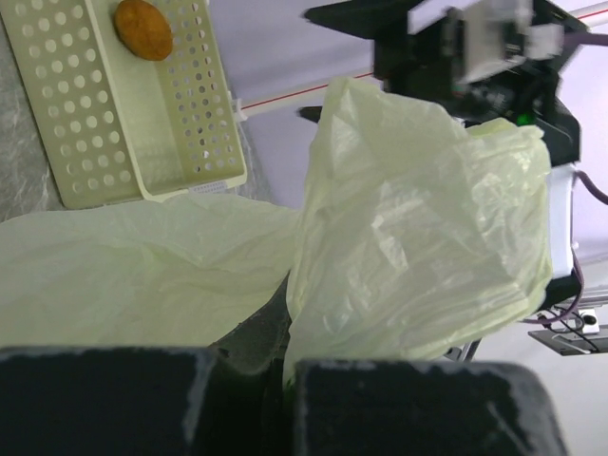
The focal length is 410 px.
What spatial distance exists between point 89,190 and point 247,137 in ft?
1.502

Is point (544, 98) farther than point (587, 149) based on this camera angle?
No

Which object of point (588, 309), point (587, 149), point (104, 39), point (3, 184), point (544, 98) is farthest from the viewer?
point (588, 309)

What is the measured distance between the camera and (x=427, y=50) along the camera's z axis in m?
0.354

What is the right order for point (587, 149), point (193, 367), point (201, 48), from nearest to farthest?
point (193, 367)
point (201, 48)
point (587, 149)

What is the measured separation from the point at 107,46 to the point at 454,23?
1.102 feet

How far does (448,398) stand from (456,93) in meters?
0.336

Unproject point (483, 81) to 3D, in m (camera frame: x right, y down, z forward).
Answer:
(0.161, -0.131, 0.358)

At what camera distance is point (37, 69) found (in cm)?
31.9

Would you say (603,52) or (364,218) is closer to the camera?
(364,218)

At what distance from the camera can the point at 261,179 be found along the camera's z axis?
796 mm

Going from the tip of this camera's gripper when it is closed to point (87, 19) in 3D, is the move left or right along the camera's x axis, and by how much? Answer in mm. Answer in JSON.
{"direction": "left", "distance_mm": 154}

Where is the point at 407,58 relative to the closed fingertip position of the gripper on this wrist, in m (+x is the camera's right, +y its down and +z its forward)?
(0.091, -0.171, 0.214)

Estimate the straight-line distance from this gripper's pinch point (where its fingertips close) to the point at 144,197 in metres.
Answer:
0.211

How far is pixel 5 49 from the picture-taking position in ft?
1.048

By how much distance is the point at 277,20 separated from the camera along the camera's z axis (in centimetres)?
69.8

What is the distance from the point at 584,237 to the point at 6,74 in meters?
0.983

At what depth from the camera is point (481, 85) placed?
1.178 feet

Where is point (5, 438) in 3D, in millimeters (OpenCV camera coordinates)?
(-22, 15, 31)

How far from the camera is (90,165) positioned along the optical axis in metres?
0.323

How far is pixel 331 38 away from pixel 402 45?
1.217 ft

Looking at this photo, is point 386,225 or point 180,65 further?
point 180,65

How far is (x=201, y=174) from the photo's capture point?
0.515m

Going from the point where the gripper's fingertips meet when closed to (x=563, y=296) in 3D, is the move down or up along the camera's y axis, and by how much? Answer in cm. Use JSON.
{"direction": "down", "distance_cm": 7.3}

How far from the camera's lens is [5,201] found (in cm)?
30.0

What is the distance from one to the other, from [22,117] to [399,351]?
1.161ft

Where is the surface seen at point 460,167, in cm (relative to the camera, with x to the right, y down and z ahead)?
(3.4, -1.3, 8.8)
